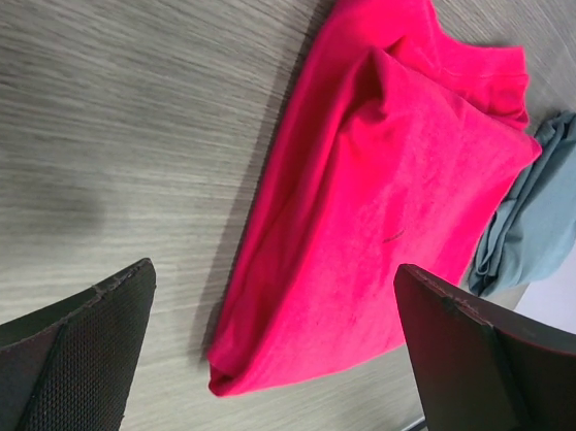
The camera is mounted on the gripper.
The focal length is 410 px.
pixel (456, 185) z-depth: 10.1 inches
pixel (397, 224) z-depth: 8.9 inches
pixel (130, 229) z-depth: 6.6 inches
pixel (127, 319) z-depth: 4.8 inches
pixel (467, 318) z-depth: 3.6 inches
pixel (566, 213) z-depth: 20.4 inches
